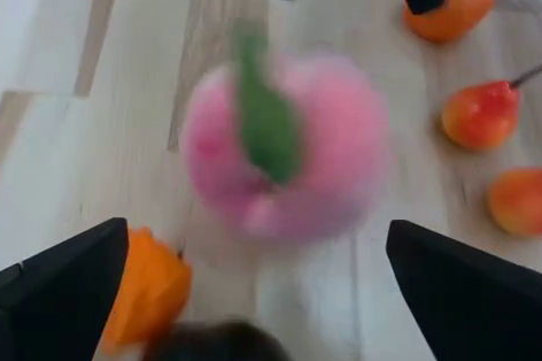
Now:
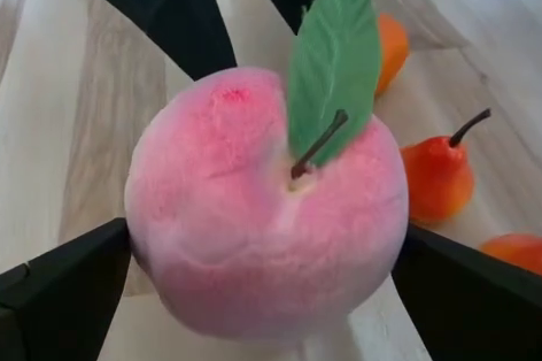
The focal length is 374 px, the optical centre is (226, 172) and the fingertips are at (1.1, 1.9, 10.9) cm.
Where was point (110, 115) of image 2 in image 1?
[220, 10]
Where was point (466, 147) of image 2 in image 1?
[520, 94]
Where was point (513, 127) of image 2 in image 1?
out of view
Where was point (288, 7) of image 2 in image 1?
out of view
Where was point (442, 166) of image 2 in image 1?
[496, 104]
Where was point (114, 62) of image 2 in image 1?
out of view
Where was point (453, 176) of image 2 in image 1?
[503, 113]
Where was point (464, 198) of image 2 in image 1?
[506, 133]
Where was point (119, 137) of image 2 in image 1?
[227, 31]
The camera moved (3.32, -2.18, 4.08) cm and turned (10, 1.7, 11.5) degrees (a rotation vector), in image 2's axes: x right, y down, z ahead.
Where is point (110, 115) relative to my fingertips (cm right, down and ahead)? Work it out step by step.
In image 1: (220, 10)
Lens distortion: small
Without the rotation = (220, 10) rotated by (-10, -1.7, -11.5) degrees = (185, 87)
Disparity in x = 185 - 110 = 75 px
Pixels from centre = 185 - 226 = -41 px
Depth = (focal length × move right - pixels from centre × move ahead) / disparity = (374 × 3.32 - (-41) × 4.08) / 75 = (1241.68 - (-167.28)) / 75 = 1408.96 / 75 = 18.8 cm
Right of the camera = (x - centre x) × depth / focal length = (110 - 226) × 18.8 / 374 = -5.8 cm
Down from the camera = (y - centre y) × depth / focal length = (115 - 172) × 18.8 / 374 = -2.9 cm
Offset = (right, down, depth) - fingertips = (-5.8, -2.9, 18.8) - (1.1, 1.9, 10.9) = (-6.9, -4.8, 7.9) cm
Would closing now pinch that exact spot? no
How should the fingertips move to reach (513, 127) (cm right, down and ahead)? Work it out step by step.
In image 1: out of view, so can't triangulate
Depth ≈ 17.5 cm
Right of the camera ≈ 13.6 cm
Down from the camera ≈ -2.1 cm
Offset = (right, down, depth) - fingertips = (13.6, -2.1, 17.5) - (1.1, 1.9, 10.9) = (12.5, -4.0, 6.6) cm
Would closing now pinch that exact spot? no
